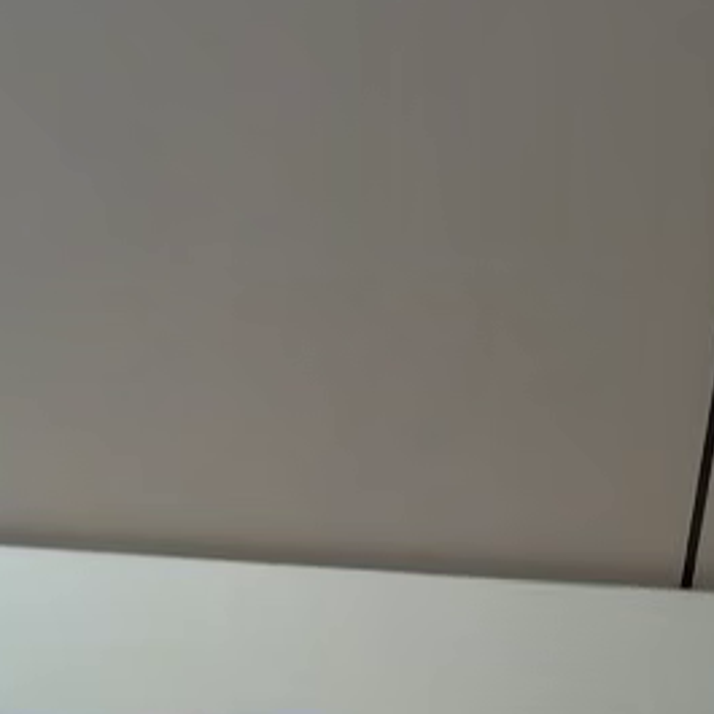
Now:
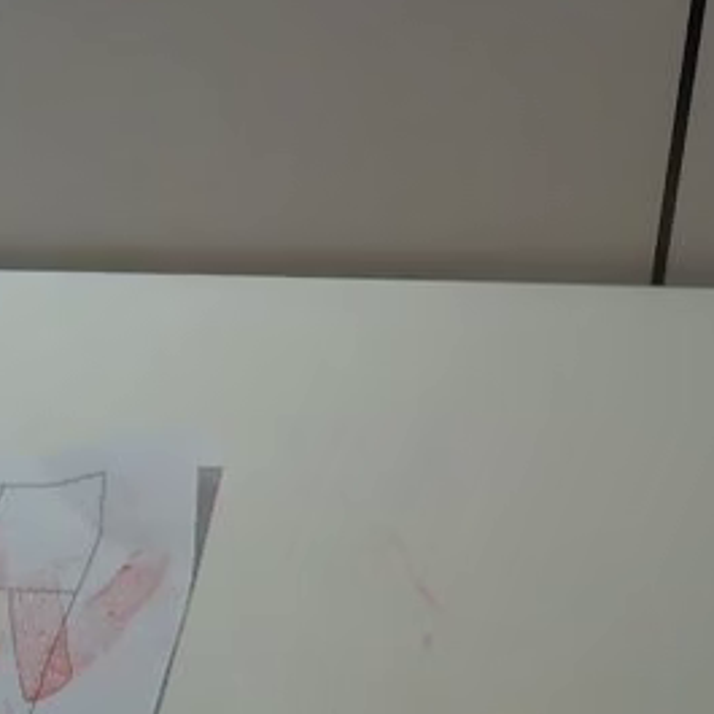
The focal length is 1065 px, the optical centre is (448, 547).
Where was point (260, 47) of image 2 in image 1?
[375, 405]
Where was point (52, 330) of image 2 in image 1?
[188, 610]
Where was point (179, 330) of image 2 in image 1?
[293, 616]
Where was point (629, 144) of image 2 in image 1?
[664, 484]
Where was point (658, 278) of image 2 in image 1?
[687, 582]
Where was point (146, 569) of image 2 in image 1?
out of view
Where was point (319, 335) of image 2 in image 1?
[408, 625]
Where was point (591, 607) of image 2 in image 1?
out of view
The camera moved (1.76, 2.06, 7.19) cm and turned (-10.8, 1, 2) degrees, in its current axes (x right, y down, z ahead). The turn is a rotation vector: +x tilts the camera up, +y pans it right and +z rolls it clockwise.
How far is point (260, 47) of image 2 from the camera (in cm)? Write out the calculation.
Match in image 1: (375, 405)
Lens distortion: small
Without the rotation = (375, 405) rotated by (10.8, -1, -2) degrees = (344, 196)
Disparity in y = 196 − 47 = 149 px
Pixels from centre = 196 − 547 = -351 px
Depth = (focal length × move down − pixels from centre × move ahead) ÷ disparity = (1065 × 2.06 − (-351) × 7.19) ÷ 149 = (2193.9 − (-2523.69)) ÷ 149 = 4717.59 ÷ 149 = 31.7 cm
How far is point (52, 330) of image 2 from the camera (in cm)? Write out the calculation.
Match in image 1: (188, 610)
Lens distortion: small
Without the rotation = (188, 610) rotated by (10.8, -1, -2) degrees = (165, 418)
Disparity in x = 165 − 52 = 113 px
Pixels from centre = 165 − 448 = -283 px
Depth = (focal length × move right − pixels from centre × move ahead) ÷ disparity = (1065 × 1.76 − (-283) × 7.19) ÷ 113 = (1874.4 − (-2034.77)) ÷ 113 = 3909.17 ÷ 113 = 34.6 cm
